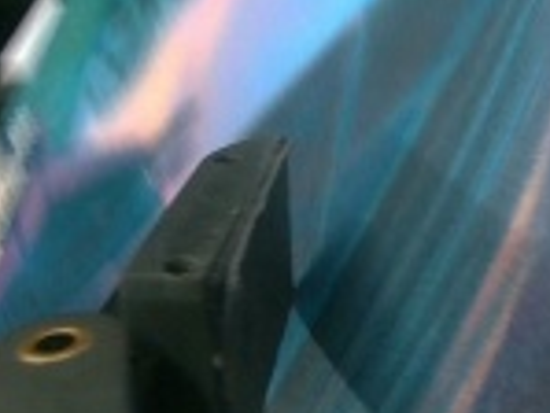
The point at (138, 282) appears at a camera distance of 2.9in.
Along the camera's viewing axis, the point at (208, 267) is 2.9in out.
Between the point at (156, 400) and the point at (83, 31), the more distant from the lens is the point at (83, 31).
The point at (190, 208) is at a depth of 3.4in.
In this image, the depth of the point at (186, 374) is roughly 2.9in.
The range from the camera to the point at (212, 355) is 2.9in.
